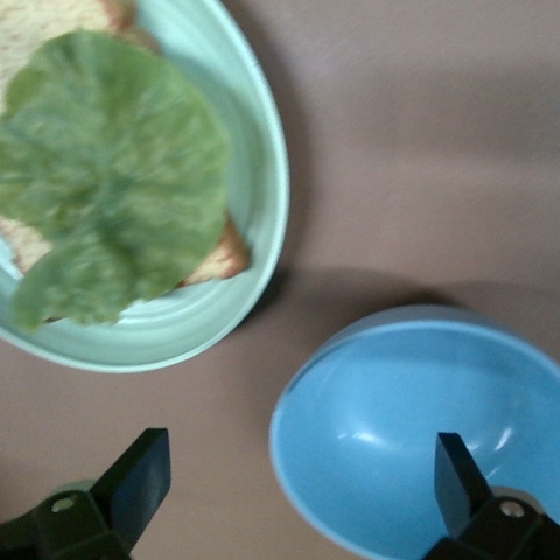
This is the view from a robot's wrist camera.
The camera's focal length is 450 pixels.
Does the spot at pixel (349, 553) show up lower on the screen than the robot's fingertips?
yes
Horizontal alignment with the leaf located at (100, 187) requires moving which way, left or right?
left
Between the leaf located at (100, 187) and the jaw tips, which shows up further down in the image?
the jaw tips
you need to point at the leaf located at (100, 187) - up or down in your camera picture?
up
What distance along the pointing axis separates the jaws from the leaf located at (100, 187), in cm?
~3.7 cm
